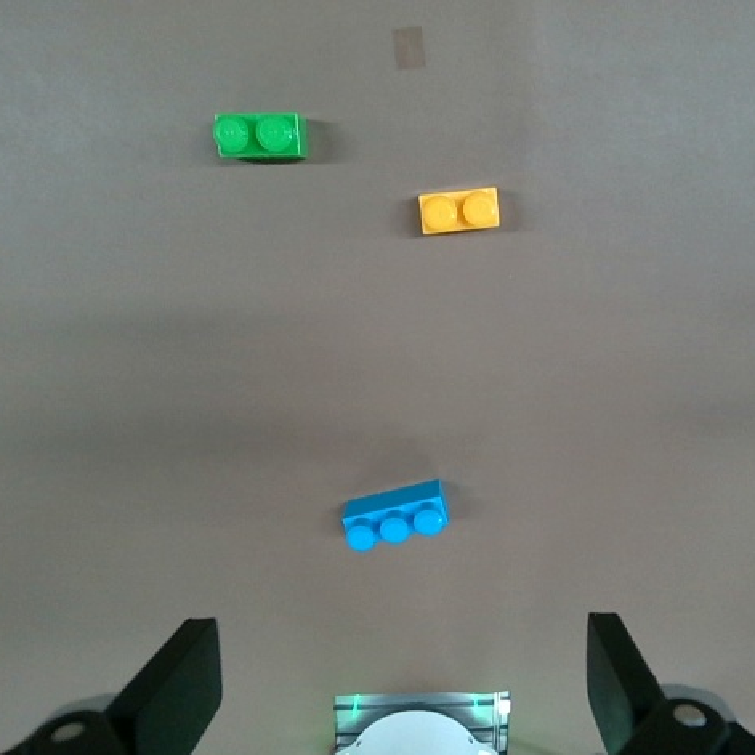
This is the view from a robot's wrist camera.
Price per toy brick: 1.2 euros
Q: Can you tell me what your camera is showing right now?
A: Three toy bricks, one green, one yellow-orange and one blue, lie spread out on a plain grey surface, with black gripper fingers at the bottom edge.
Q: How wide should I open the fingers to get around the yellow block seen at (459,210)? Measure in meters. Number only.
A: 0.032
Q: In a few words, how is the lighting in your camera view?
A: Soft, with faint shadows
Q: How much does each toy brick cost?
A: Each toy brick costs 1.2 euros.
Q: Please, the length of the yellow block seen at (459,210)? Measure in meters. Number only.
A: 0.065
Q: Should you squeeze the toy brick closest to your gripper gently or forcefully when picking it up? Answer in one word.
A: Gently
